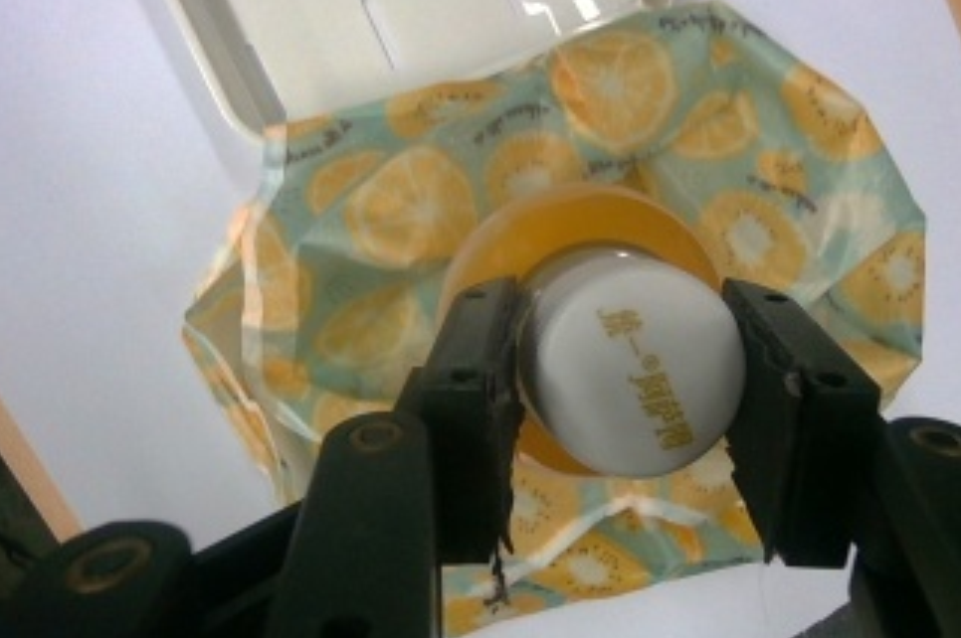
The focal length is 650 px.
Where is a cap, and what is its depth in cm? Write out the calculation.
Location: (631, 350)
Edge pixels: (520, 362), (741, 362)
Span in pixels = 741 − 520 = 221 px
Physical span ≈ 3.1 cm
Depth = focal length × physical span / span in pixels = 650 × 3.1 / 221 = 9.1 cm
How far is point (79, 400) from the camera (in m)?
0.282
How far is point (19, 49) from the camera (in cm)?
27.0
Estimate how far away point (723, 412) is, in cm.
9.1
